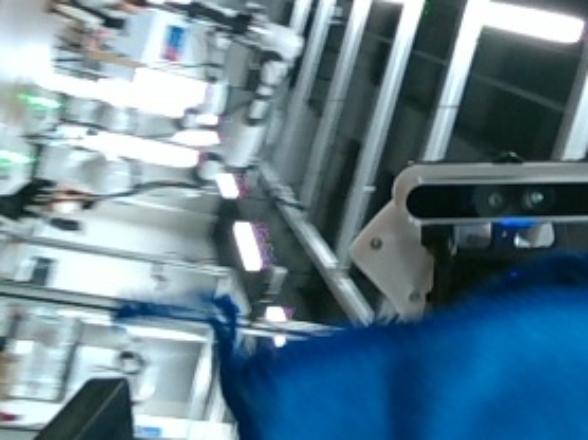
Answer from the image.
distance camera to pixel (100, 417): 149 millimetres.
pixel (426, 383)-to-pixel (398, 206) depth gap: 87 millimetres.
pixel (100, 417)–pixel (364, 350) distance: 112 millimetres.
